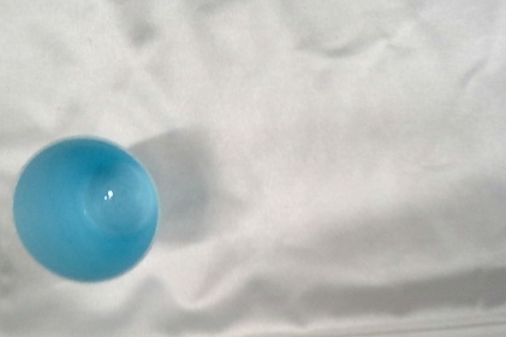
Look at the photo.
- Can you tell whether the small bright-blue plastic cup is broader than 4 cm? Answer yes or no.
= Yes.
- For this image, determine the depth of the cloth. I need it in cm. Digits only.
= 31.3
